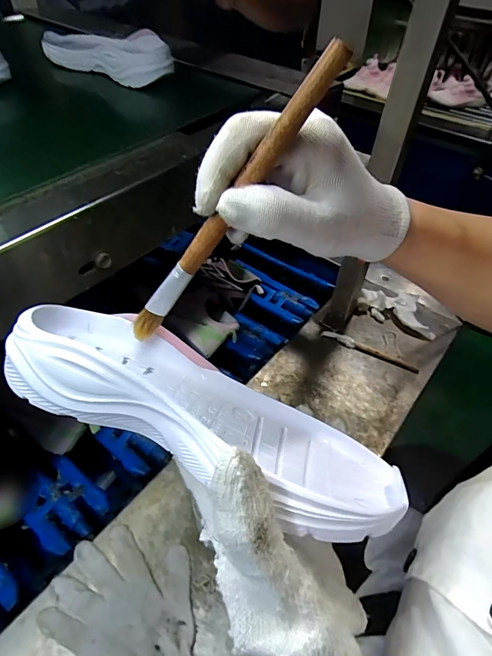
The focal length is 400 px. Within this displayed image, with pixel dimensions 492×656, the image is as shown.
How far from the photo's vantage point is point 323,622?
0.18 m

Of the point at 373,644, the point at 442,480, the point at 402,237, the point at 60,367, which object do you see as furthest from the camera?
the point at 442,480

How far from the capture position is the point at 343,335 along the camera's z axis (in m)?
0.75

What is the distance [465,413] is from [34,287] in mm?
1573

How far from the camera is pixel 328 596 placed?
7.47 inches

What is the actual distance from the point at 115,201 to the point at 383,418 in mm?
510

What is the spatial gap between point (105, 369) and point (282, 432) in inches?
4.70

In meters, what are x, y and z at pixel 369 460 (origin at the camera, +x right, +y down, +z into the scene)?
(0.076, 0.081, 0.243)

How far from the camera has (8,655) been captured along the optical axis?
425 millimetres

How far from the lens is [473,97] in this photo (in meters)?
1.81

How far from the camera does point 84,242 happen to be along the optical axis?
1.139 ft

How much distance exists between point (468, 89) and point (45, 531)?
7.438ft

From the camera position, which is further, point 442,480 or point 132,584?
point 442,480

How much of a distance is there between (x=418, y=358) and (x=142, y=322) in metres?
0.60

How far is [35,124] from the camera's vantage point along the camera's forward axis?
526 mm

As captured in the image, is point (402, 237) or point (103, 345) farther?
point (103, 345)

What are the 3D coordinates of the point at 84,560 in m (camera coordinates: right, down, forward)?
(-0.197, 0.283, 0.482)

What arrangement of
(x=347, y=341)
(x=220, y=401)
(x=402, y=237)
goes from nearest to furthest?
(x=402, y=237)
(x=220, y=401)
(x=347, y=341)

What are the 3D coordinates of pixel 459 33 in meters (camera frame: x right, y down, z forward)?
(0.984, -1.354, 1.820)

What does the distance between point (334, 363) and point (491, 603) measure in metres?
0.51

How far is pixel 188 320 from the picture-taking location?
74.5 centimetres

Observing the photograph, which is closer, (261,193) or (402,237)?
(261,193)

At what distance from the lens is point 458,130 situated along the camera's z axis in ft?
4.95
